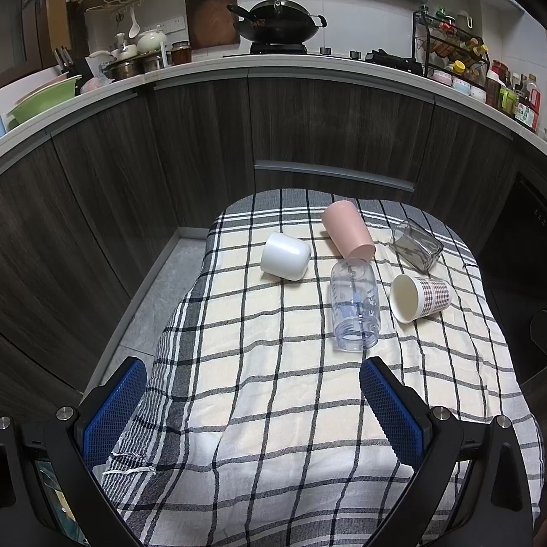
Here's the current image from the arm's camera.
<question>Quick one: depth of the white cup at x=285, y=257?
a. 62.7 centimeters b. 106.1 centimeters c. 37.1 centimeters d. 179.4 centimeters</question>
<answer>c</answer>
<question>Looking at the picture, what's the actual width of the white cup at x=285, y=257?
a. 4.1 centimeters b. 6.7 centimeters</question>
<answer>b</answer>
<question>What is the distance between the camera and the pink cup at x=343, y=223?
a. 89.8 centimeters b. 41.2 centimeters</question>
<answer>b</answer>
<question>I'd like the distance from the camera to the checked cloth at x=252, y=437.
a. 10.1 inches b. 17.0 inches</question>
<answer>a</answer>
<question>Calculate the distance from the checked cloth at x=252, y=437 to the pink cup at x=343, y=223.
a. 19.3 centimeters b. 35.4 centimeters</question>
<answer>b</answer>
